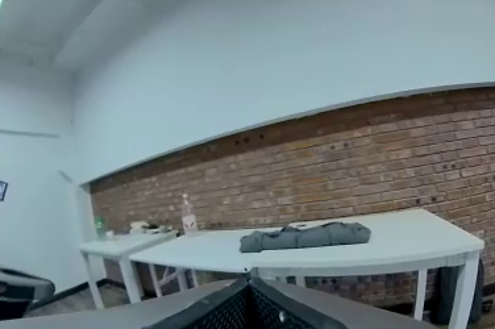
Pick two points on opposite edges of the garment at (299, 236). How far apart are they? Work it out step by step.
Real span ≈ 54.7 cm
Endpoints: (239, 242), (370, 230)
Span in the image = sqrt((370 - 239)^2 + (242 - 230)^2) = 132 px
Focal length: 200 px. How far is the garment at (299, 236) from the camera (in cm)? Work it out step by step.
Depth = focal length * real span / span in the image = 200 * 54.7 / 132 = 82.9 cm
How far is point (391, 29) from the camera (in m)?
0.855
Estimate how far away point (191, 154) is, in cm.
160.3
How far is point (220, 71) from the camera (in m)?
1.306
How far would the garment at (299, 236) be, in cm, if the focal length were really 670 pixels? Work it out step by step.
Depth = focal length * real span / span in the image = 670 * 54.7 / 132 = 277.6 cm
